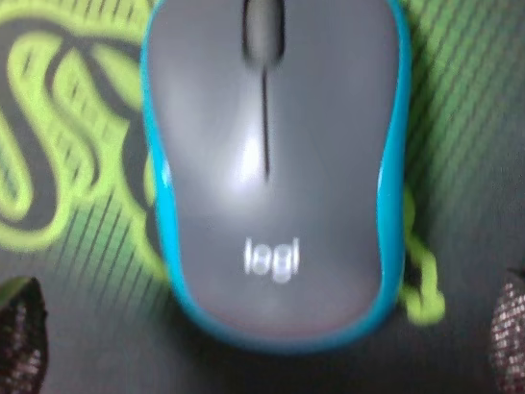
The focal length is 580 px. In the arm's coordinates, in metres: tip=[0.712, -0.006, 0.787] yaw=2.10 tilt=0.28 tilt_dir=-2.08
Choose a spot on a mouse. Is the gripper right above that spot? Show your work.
Mouse: at (276, 47)
Where the gripper would land: (268, 307)
Offset right in the image: about 0.001 m
Offset up in the image: about 0.056 m
Image right, in the arm's axes = (cos(yaw), sin(yaw)) = (cos(2.10), sin(2.10)) = (-0.505, 0.863)
Image up, in the arm's axes = (-sin(yaw), cos(yaw)) = (-0.863, -0.505)
Move = offset right * image right + offset up * image up = 0.001 * (-0.505, 0.863) + 0.056 * (-0.863, -0.505) = (-0.049, -0.027) m
Target = tip + move = (0.712, -0.006) + (-0.049, -0.027) = (0.663, -0.033) m
Length of the move = sqrt((-0.049)^2 + (-0.027)^2) = 0.056 m
Lined up (within 0.02 m)? 0.056 >= 0.02, so no
